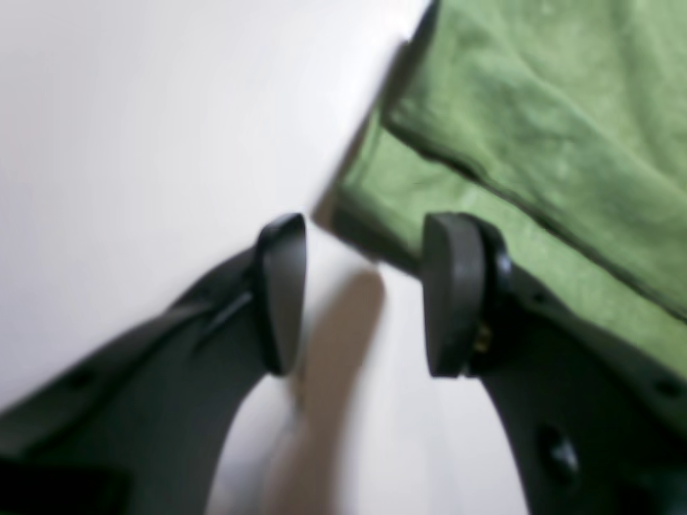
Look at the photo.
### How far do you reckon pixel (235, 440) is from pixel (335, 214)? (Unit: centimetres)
Approx. 8.3 centimeters.

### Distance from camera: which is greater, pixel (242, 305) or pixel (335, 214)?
Pixel (335, 214).

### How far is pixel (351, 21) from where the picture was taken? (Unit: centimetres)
Approx. 13.2 centimeters.

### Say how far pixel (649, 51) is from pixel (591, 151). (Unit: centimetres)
Approx. 5.8 centimeters.

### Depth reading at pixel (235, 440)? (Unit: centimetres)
Approx. 13.2 centimeters.

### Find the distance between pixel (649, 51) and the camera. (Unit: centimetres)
Approx. 15.0 centimeters.

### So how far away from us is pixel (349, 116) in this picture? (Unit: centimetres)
Approx. 13.3 centimeters.

